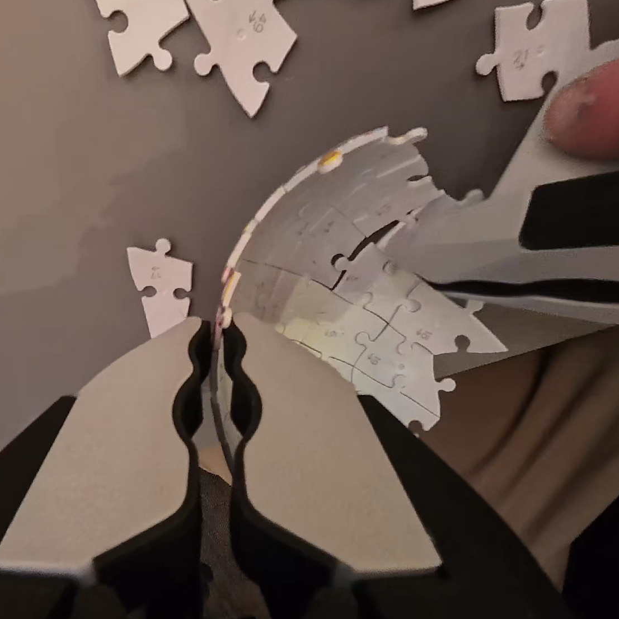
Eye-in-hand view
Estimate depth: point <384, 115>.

6.6 in

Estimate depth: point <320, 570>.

2.4 in

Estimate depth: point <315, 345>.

7.5 in

